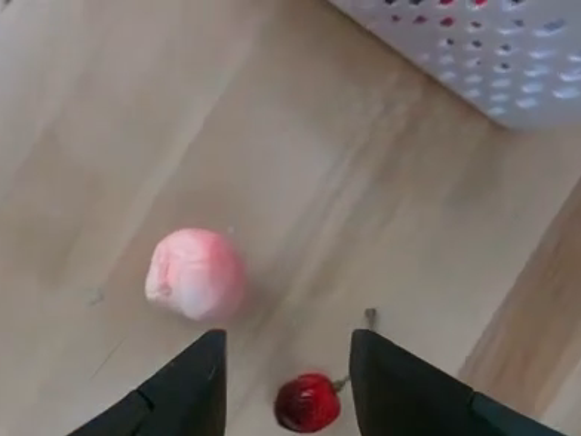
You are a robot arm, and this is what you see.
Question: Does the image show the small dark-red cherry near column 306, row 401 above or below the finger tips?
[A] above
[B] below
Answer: B

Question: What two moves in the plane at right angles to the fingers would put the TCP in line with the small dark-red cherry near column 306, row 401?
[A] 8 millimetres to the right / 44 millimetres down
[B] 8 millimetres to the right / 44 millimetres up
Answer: A

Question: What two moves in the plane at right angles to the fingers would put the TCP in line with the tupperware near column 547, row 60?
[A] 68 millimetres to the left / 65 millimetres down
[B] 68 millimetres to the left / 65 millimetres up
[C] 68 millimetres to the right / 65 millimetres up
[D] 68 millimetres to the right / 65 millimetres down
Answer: C

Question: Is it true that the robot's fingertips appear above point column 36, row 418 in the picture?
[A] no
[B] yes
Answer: B

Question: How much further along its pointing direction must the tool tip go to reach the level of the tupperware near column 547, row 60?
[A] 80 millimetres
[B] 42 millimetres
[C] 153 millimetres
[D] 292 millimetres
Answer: B

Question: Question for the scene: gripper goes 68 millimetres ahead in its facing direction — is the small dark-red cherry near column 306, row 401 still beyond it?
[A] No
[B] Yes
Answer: A

